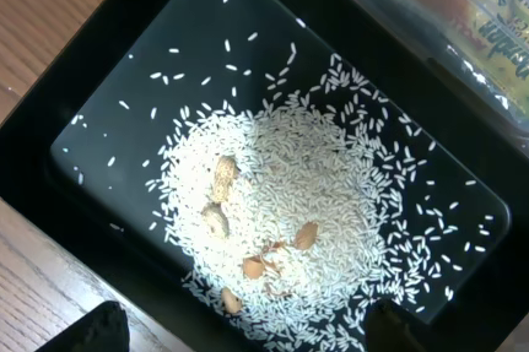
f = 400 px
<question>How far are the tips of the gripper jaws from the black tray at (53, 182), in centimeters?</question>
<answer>It's 18.1 cm.</answer>
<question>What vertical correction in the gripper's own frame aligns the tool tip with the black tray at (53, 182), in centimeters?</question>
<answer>Shift 3.1 cm down.</answer>
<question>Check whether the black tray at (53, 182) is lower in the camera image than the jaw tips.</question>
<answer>No.</answer>
